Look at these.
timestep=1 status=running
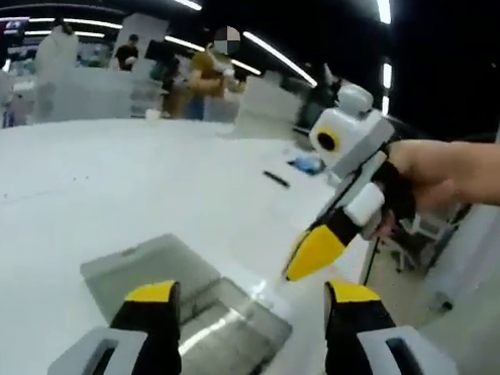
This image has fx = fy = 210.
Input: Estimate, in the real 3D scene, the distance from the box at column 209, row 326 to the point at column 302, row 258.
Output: 17.7 centimeters.
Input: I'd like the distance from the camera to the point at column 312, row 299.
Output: 32.5 centimeters.
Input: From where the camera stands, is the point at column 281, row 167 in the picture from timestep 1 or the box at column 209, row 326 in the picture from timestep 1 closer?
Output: The box at column 209, row 326 in the picture from timestep 1.
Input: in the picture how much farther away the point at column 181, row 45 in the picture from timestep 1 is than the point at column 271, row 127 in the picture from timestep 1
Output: 192.1 centimeters.
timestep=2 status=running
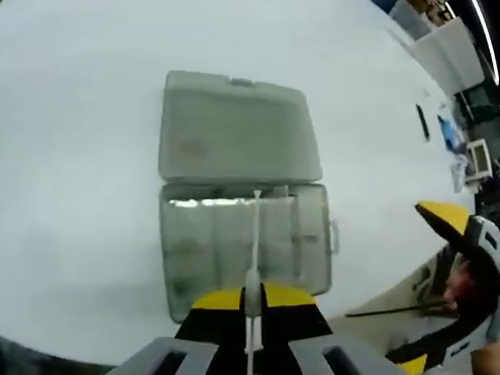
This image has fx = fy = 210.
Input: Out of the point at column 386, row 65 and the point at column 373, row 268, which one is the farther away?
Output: The point at column 386, row 65.
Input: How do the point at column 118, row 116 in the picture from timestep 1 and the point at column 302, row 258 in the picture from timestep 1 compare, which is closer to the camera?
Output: The point at column 302, row 258 in the picture from timestep 1.
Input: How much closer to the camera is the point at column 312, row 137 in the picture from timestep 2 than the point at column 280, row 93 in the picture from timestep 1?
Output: 109.5 centimeters.
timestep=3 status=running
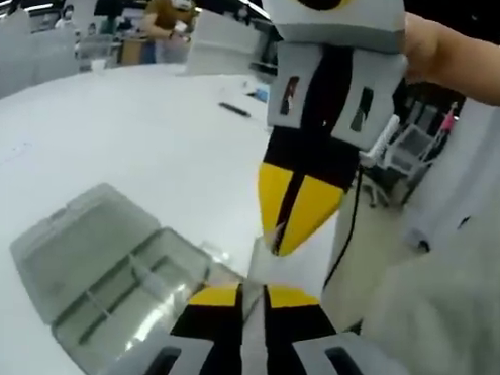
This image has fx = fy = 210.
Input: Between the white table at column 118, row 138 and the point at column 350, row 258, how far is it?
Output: 168.0 centimeters.
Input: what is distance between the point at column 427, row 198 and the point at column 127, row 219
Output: 293.1 centimeters.
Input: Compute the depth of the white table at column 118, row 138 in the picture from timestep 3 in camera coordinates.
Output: 37.1 centimeters.
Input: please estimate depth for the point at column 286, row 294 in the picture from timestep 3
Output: 9.2 centimeters.
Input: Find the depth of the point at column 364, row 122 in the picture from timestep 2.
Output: 33.8 centimeters.
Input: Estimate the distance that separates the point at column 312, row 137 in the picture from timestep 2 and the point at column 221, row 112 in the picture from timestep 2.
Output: 10.7 centimeters.
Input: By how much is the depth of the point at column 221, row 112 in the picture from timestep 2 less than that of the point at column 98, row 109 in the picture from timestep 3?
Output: 22.9 centimeters.
